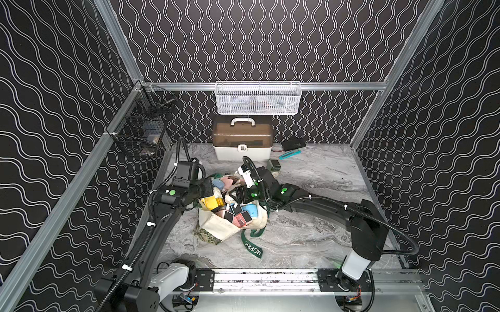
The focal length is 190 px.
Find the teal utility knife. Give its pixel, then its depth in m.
(292, 153), 1.166 m
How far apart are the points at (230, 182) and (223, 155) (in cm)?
24.0
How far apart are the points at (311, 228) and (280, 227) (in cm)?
14.4
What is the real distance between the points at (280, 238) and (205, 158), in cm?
61.5
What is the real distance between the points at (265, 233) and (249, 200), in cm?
24.5
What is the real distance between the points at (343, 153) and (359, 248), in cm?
81.8
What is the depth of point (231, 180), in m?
0.916
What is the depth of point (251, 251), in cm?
82.9
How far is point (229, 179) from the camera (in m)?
0.922
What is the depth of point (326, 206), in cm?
51.6
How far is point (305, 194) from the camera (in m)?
0.580
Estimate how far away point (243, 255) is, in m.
0.823
